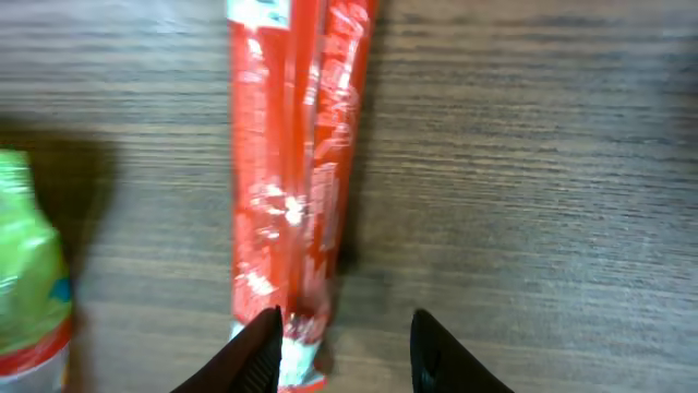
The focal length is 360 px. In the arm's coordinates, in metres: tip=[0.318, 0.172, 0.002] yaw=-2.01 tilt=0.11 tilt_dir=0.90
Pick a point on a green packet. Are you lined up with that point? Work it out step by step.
Green packet: pixel (35, 284)
Going straight down, the gripper lands at: (350, 290)
Error right in the picture ≈ -0.097 m
Error up in the picture ≈ 0.001 m
Picture right, in the arm's axes = (cos(yaw), sin(yaw)) = (cos(-2.01), sin(-2.01)) = (-0.425, -0.905)
Picture up, in the arm's axes = (-sin(yaw), cos(yaw)) = (0.905, -0.425)
Move = error right * picture right + error up * picture up = -0.097 * (-0.425, -0.905) + 0.001 * (0.905, -0.425) = (0.042, 0.087) m
Target = tip + move = (0.318, 0.172) + (0.042, 0.087) = (0.360, 0.259) m
Length of the move = sqrt(0.042^2 + 0.087^2) = 0.097 m
Lined up (within 0.02 m)? 0.097 >= 0.02, so no
